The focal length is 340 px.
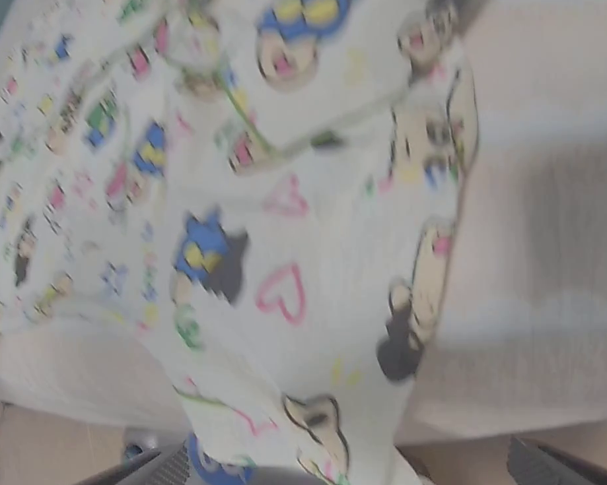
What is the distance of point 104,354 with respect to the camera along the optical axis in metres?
0.21

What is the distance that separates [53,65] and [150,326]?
0.33 m

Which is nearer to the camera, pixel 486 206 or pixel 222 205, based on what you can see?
pixel 486 206

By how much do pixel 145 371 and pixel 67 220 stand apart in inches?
5.49

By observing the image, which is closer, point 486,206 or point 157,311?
point 486,206

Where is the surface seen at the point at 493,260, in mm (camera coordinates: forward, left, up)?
(119, -73, -6)

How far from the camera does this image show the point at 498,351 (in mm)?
113

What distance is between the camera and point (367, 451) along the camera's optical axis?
0.407 ft

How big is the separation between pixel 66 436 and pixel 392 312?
1.30 metres

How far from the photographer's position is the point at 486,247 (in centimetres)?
12.1

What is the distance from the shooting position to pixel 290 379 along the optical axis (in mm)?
142

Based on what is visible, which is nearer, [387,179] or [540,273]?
[540,273]

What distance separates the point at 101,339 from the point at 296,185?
170mm

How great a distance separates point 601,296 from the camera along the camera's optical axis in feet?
0.32

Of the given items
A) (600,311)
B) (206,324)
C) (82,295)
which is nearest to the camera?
(600,311)

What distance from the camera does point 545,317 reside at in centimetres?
10.7

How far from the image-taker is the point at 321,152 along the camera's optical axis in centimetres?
15.4

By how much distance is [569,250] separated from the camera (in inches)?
4.20

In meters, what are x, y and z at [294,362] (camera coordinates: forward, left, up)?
(0.143, 0.004, -0.052)

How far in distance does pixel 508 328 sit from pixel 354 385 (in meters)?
0.07

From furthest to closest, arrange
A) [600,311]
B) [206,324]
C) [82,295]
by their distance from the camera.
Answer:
[82,295], [206,324], [600,311]

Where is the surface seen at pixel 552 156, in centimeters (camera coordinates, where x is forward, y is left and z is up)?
(11.4, -9.8, 3.7)

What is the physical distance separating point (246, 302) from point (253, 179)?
0.191ft
